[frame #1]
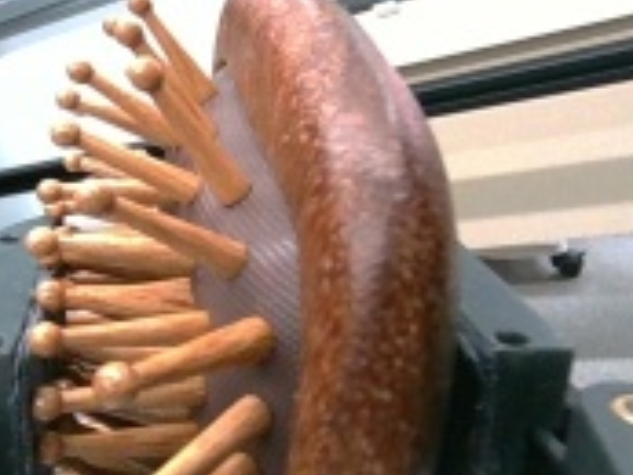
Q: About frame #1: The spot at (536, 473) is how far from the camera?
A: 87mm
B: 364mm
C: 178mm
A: A
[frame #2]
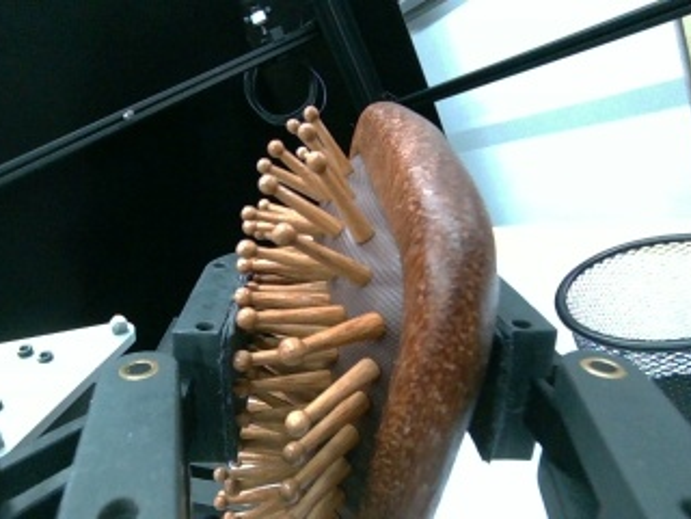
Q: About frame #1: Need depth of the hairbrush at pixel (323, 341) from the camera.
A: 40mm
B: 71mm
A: B
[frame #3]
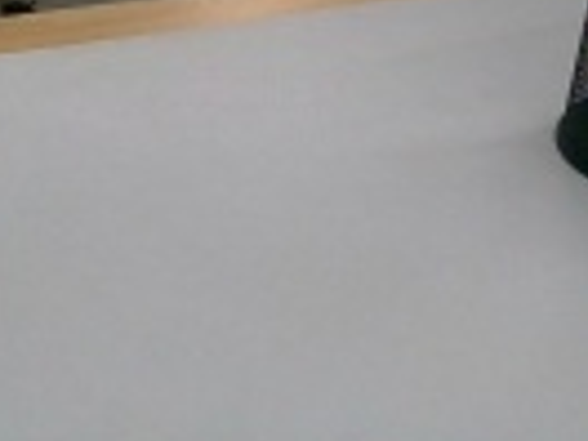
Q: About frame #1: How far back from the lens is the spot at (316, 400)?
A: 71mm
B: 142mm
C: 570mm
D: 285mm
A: A
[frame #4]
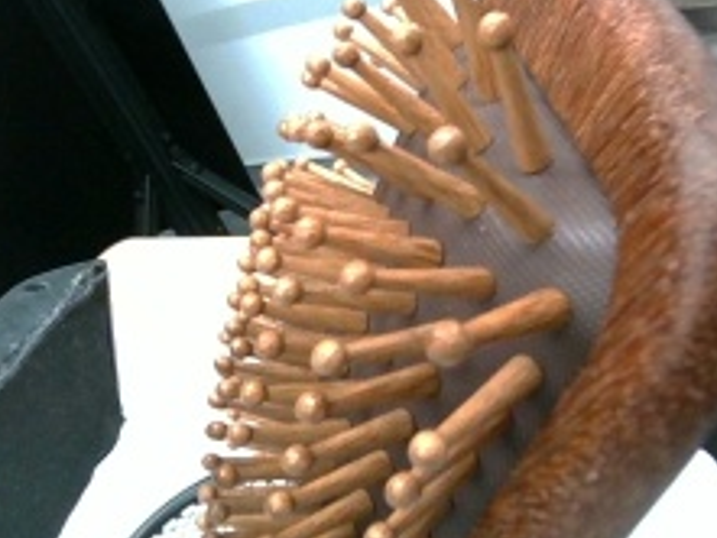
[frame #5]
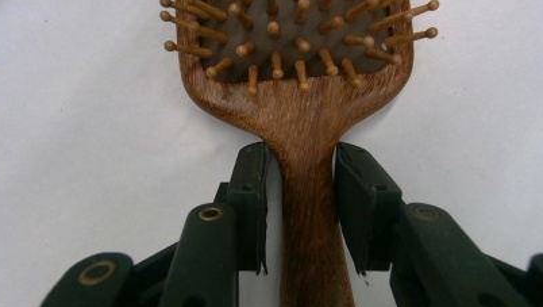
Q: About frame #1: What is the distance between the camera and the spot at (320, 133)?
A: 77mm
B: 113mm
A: A
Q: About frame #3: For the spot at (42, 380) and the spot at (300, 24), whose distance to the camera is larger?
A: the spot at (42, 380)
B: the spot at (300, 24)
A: B
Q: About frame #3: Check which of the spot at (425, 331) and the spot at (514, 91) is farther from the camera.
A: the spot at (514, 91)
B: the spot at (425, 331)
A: A
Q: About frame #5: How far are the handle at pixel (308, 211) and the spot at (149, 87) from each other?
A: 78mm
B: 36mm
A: A
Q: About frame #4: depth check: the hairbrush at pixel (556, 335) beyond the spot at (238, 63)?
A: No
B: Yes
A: A
